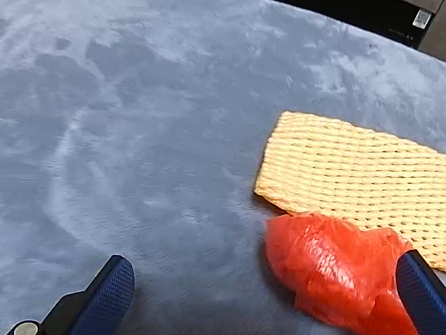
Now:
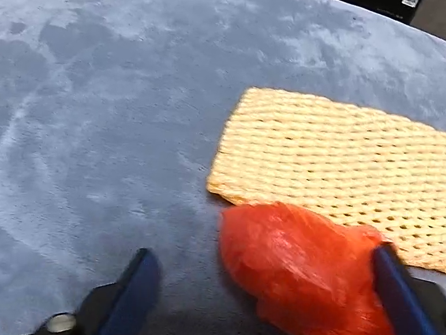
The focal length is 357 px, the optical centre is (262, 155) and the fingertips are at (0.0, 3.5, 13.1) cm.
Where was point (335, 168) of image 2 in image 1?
[357, 181]
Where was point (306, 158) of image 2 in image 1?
[334, 171]
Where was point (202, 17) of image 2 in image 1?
[236, 43]
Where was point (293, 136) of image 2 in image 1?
[323, 153]
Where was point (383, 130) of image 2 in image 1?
[396, 151]
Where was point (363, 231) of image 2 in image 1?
[382, 234]
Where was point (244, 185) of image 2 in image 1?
[286, 189]
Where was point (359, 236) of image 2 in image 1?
[378, 240]
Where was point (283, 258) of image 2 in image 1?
[317, 261]
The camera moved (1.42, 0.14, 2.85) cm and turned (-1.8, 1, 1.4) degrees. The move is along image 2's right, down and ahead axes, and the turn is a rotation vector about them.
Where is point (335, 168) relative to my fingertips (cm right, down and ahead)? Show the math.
Same point in image 1: (357, 181)
Lens distortion: too large to triangulate
Estimated depth ≈ 15.3 cm
Right of the camera = (x − centre x) × depth / focal length = (335 − 262) × 15.3 / 357 = 3.1 cm
Down from the camera = (y − centre y) × depth / focal length = (168 − 155) × 15.3 / 357 = 0.6 cm
Offset = (right, down, depth) − fingertips = (3.1, 0.6, 15.3) − (0.0, 3.5, 13.1) = (3.1, -2.9, 2.2) cm
Between the fingers? no
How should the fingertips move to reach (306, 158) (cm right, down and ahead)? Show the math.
Same point in image 1: (334, 171)
Lens distortion: small
With the camera's turn undone = (334, 171) rotated by (1.8, -1, -1.4) degrees = (328, 158)
Disparity in x = 328 − 306 = 22 px
Pixels from centre = 328 − 262 = 66 px
Depth = (focal length × move right − pixels from centre × move ahead) / disparity = (357 × 1.42 − 66 × 2.85) / 22 = (506.94 − 188.1) / 22 = 318.84 / 22 = 14.5 cm
Right of the camera = (x − centre x) × depth / focal length = (306 − 262) × 14.5 / 357 = 1.8 cm
Down from the camera = (y − centre y) × depth / focal length = (158 − 155) × 14.5 / 357 = 0.1 cm
Offset = (right, down, depth) − fingertips = (1.8, 0.1, 14.5) − (0.0, 3.5, 13.1) = (1.8, -3.4, 1.4) cm
Between the fingers? no
